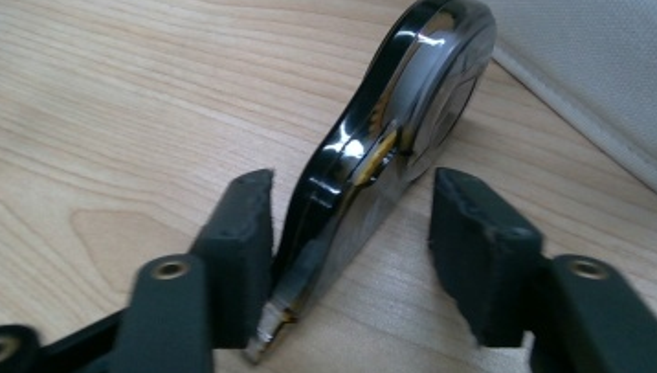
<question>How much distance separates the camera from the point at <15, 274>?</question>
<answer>From the viewpoint of this photo, the point at <15, 274> is 4.6 inches away.</answer>
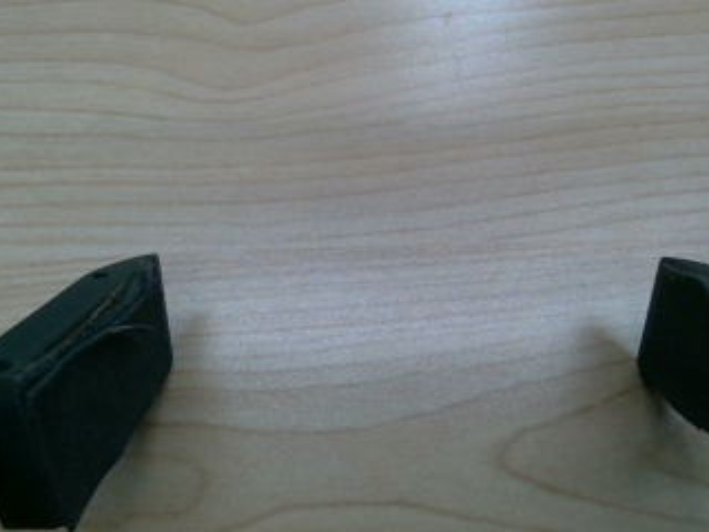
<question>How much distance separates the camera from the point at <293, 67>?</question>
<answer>From the viewpoint of this photo, the point at <293, 67> is 4.9 inches away.</answer>
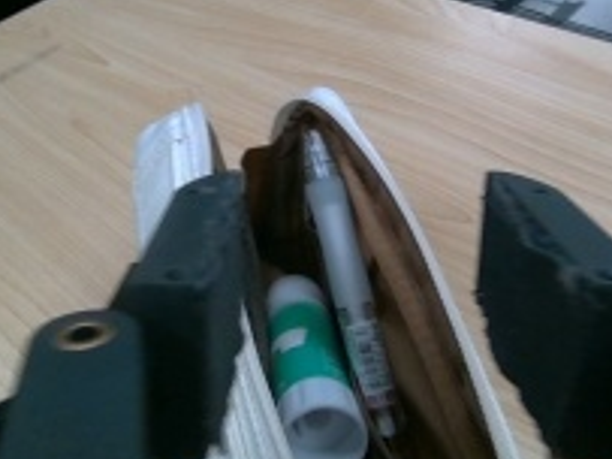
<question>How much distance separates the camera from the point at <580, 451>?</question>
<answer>From the viewpoint of this photo, the point at <580, 451> is 3.2 inches away.</answer>
